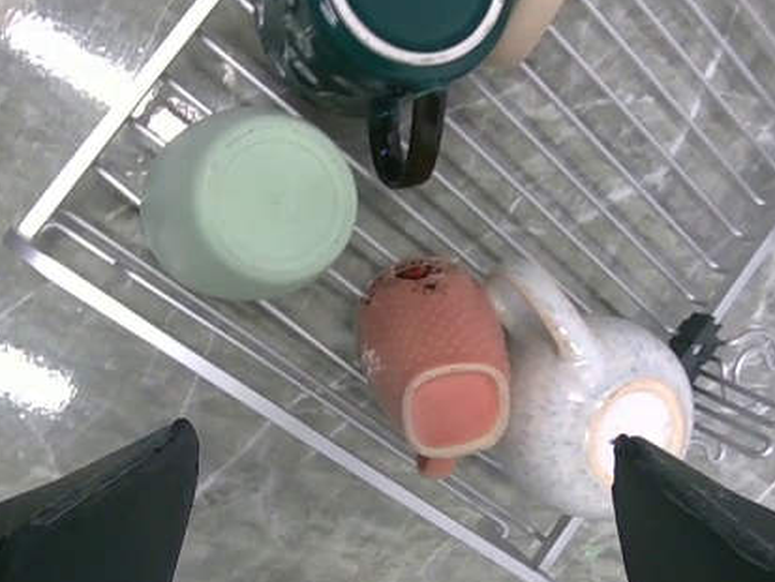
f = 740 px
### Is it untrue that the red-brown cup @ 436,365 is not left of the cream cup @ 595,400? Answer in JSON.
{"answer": "yes"}

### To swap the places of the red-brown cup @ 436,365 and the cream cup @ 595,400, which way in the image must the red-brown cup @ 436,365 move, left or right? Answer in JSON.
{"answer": "right"}

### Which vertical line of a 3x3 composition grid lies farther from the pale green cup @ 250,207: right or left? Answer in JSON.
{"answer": "right"}

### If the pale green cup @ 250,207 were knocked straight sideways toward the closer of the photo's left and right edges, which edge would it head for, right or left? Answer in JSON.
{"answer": "left"}

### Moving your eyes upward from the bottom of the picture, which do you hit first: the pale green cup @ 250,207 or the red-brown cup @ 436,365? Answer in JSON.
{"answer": "the red-brown cup"}

